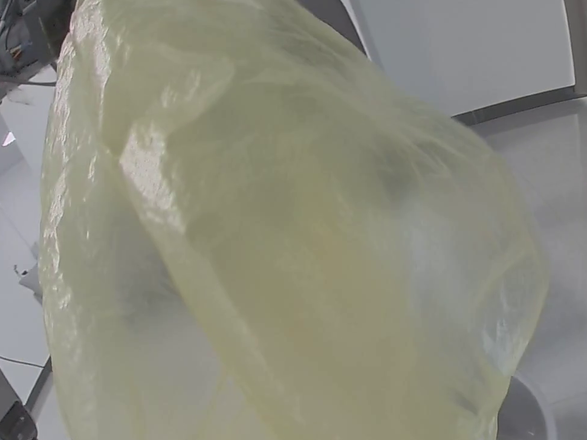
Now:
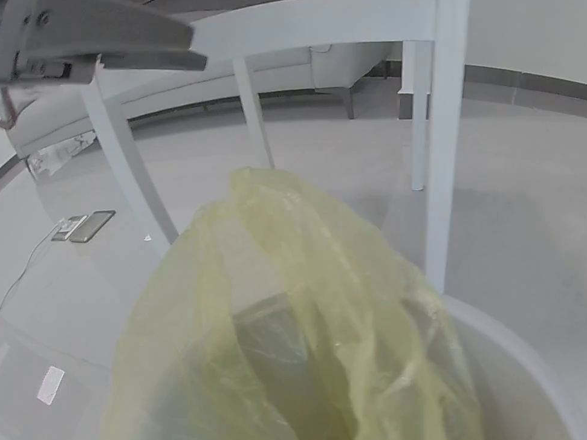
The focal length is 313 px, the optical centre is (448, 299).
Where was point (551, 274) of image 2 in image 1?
[548, 291]
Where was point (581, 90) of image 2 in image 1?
[528, 100]
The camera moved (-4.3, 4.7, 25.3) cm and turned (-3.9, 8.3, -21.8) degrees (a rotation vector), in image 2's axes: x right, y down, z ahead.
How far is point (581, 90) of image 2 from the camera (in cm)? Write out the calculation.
In image 1: (528, 100)
Lens distortion: too large to triangulate
Estimated depth: about 150.0 cm
